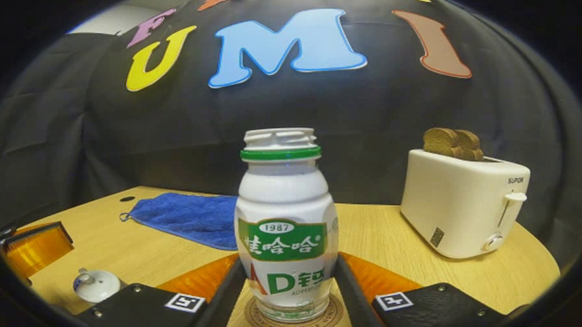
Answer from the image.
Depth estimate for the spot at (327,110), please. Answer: 0.385 m
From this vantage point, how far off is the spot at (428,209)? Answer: 0.231 m
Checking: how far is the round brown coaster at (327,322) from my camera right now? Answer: 0.107 m
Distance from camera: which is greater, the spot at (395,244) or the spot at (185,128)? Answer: the spot at (185,128)
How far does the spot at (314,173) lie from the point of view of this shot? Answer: 0.105 m
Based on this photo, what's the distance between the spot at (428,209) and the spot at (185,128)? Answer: 0.603 m
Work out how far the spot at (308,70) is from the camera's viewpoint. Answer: 0.369 m
